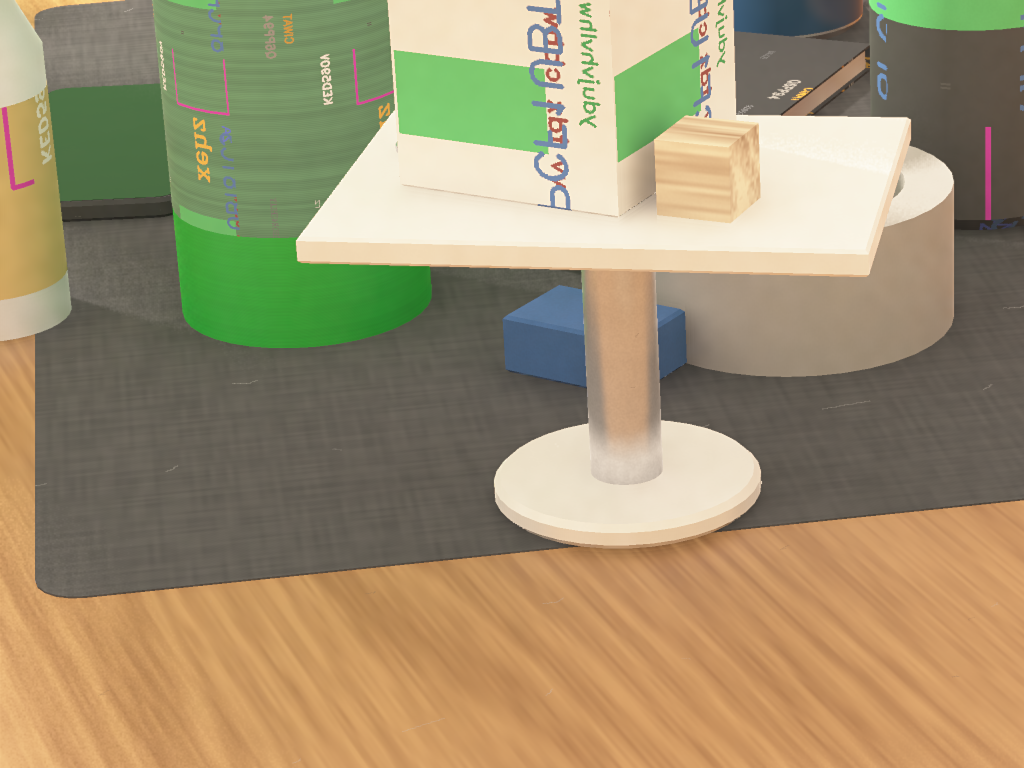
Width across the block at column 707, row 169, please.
My estimate is 30 mm.

